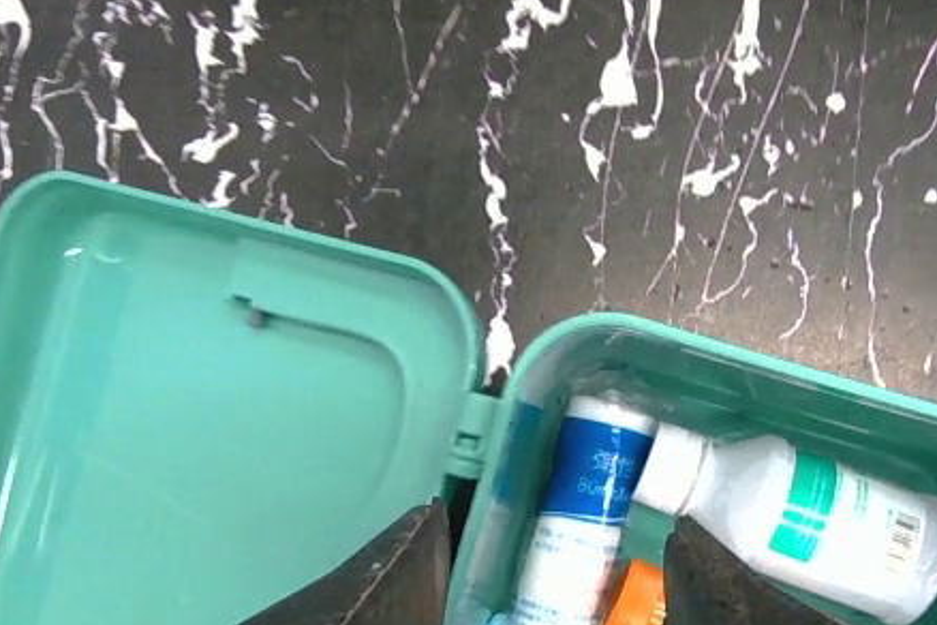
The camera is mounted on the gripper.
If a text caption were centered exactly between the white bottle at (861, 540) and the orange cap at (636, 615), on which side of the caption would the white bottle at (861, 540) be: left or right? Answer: right
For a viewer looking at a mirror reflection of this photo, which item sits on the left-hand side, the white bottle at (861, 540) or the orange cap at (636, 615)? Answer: the white bottle
